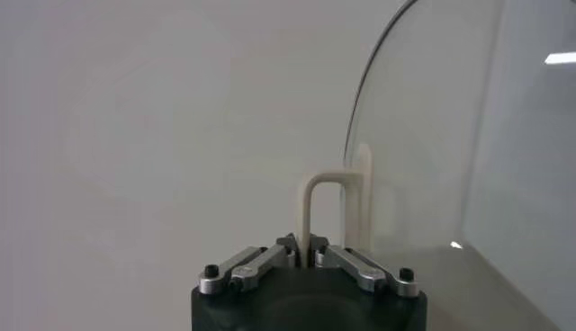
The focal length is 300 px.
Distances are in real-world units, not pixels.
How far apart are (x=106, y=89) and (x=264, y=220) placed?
1.409 feet

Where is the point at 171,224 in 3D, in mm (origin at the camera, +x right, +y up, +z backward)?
(-274, -134, -686)

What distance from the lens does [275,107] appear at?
0.596 meters

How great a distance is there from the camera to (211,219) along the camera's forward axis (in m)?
0.675

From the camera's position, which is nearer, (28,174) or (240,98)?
(240,98)

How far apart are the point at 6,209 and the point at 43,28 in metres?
0.439

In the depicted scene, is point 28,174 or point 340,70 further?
point 28,174

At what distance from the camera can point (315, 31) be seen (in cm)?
55.2

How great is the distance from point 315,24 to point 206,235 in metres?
0.506

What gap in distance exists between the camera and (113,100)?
2.002 ft

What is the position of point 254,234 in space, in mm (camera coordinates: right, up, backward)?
(-80, -154, -676)

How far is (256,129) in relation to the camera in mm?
612

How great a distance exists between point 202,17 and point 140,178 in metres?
0.365

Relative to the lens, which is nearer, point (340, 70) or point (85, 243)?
point (340, 70)

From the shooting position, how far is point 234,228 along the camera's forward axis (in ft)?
2.216

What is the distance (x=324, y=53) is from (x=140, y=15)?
357 millimetres

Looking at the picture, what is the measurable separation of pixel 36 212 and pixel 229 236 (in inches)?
18.53

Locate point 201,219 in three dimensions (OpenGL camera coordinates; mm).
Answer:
(-202, -122, -677)

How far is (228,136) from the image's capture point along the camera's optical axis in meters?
0.619

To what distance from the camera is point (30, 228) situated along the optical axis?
28.08 inches

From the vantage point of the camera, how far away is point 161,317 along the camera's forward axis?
75.9cm
